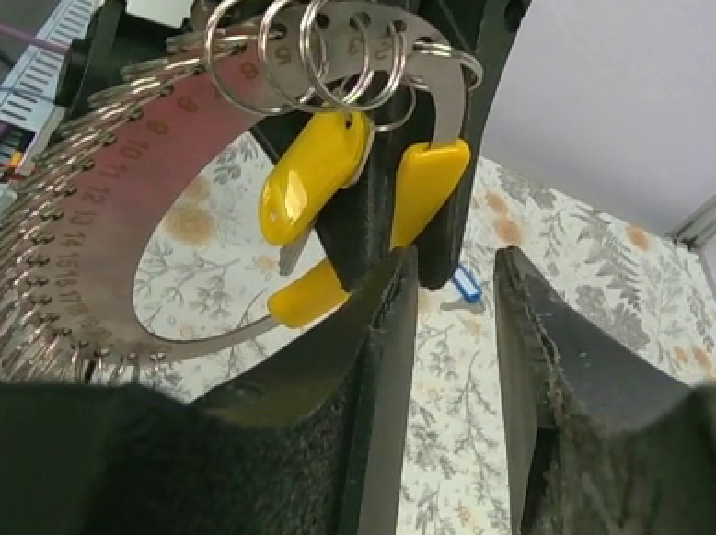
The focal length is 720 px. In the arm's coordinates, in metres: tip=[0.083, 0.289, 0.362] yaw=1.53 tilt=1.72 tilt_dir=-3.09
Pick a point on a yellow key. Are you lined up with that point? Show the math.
Yellow key: at (313, 177)
Going straight down, the gripper lands: below the image
Gap right in the image ≈ -0.028 m
Gap up in the image ≈ 0.030 m
Image right, in the arm's axes = (cos(yaw), sin(yaw)) = (cos(1.53), sin(1.53)) = (0.041, 0.999)
Image up, in the arm's axes = (-sin(yaw), cos(yaw)) = (-0.999, 0.041)
Move = gap right · image right + gap up · image up = -0.028 · (0.041, 0.999) + 0.030 · (-0.999, 0.041) = (-0.031, -0.027) m
New position = tip + move = (0.083, 0.289) + (-0.031, -0.027) = (0.052, 0.262) m
Length of the move = √((-0.031)² + (-0.027)²) = 0.041 m
Lined up (within 0.02 m)? 0.041 ≥ 0.02, so no
